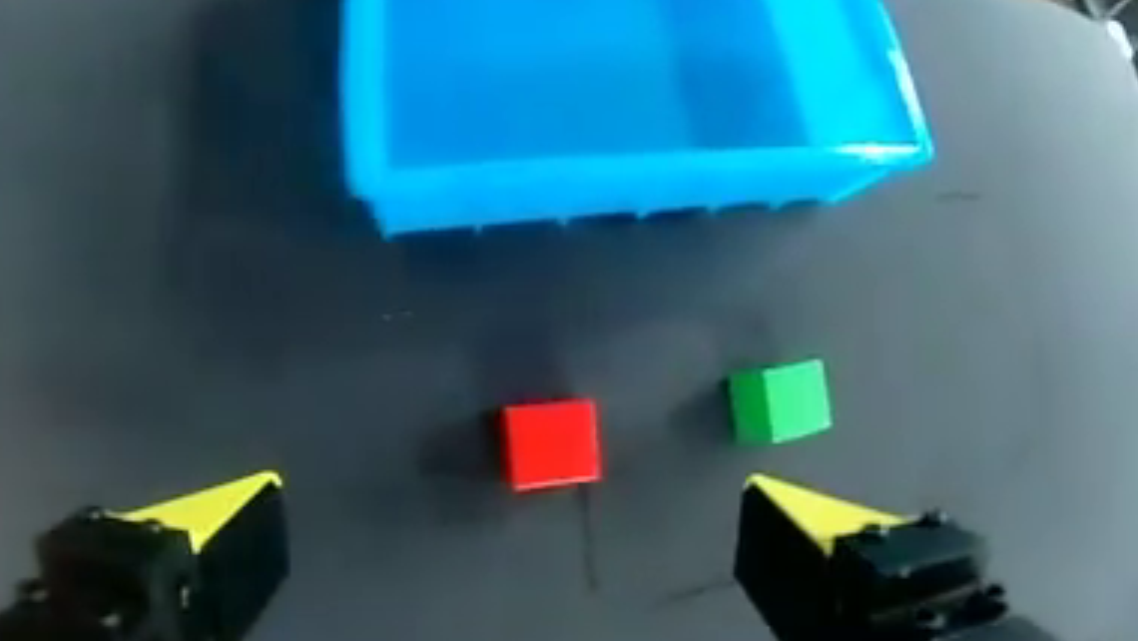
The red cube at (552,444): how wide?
3.1 centimeters.
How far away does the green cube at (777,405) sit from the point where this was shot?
22.4 centimeters.
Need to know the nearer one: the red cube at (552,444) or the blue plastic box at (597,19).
The red cube.
